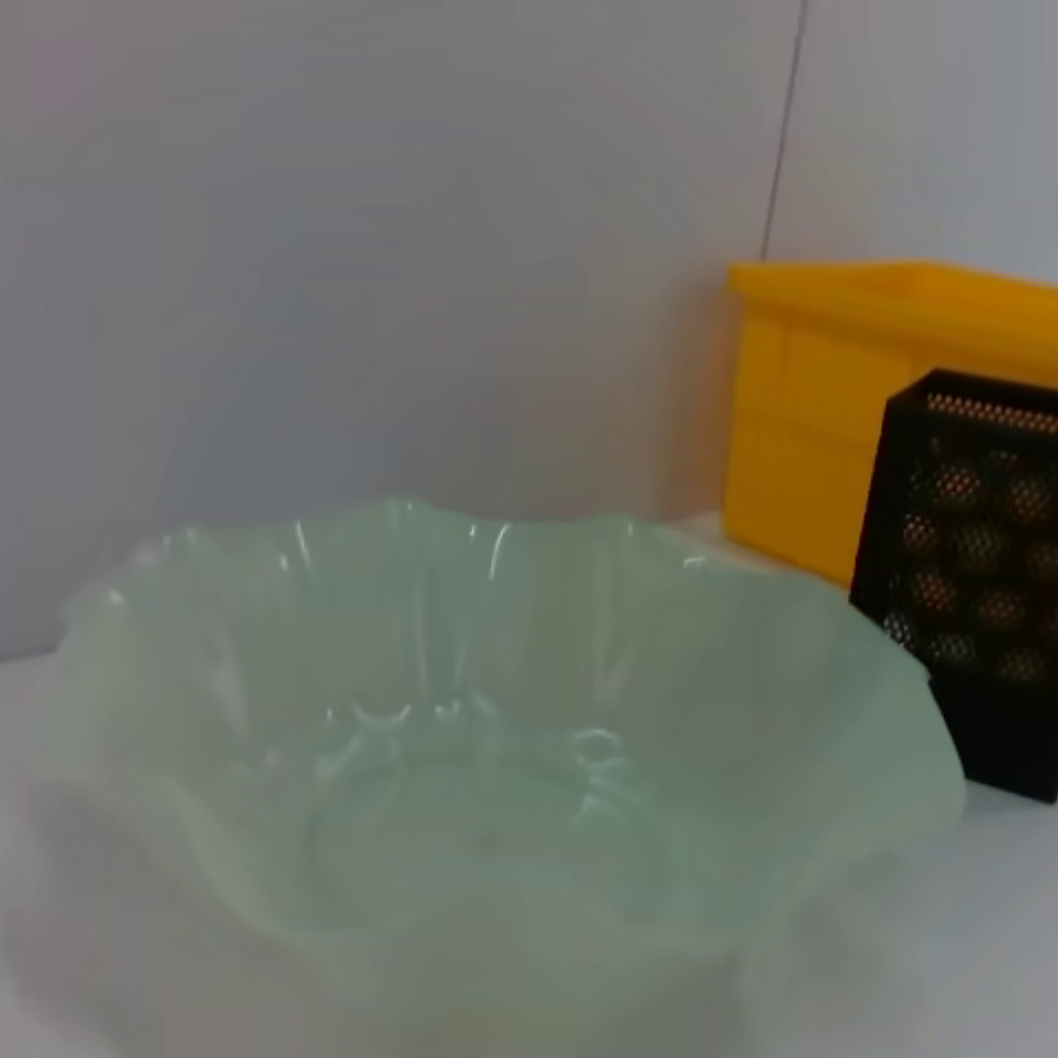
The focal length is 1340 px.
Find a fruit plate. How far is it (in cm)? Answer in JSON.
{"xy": [148, 640], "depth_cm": 34.3}
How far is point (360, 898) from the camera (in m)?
0.323
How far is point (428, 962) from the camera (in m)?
0.294
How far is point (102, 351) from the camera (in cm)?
40.3
